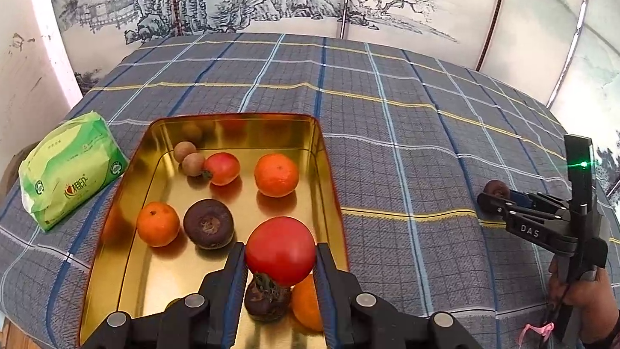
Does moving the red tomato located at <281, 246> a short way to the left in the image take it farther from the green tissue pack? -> No
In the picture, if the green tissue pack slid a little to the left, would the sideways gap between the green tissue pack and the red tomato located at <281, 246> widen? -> Yes
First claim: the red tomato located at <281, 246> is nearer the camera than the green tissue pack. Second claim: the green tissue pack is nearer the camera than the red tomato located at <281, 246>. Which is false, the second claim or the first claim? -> The second claim
